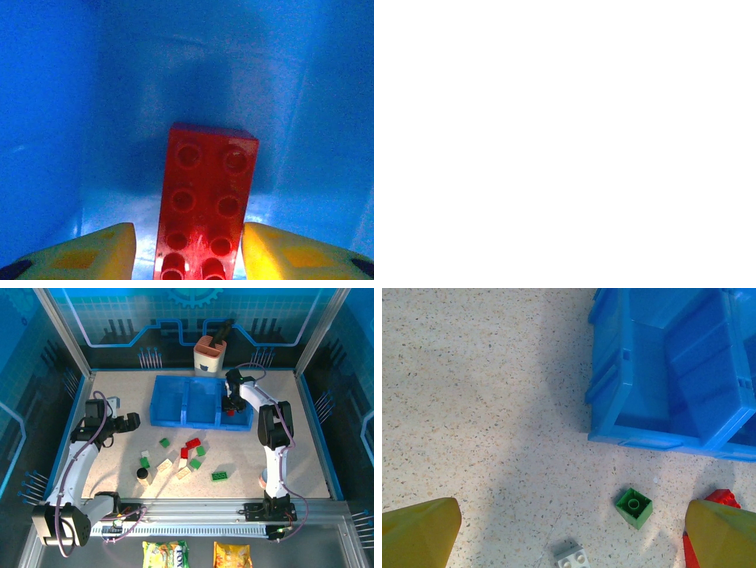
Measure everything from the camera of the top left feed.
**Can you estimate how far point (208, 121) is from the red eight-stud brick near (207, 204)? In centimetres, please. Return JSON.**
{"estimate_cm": 3.4}

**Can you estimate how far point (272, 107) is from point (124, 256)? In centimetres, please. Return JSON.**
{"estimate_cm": 7.7}

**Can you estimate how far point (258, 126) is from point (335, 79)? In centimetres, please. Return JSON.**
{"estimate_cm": 3.4}

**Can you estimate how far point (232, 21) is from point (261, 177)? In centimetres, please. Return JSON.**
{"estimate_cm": 6.4}

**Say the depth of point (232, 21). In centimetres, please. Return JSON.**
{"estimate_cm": 9.2}

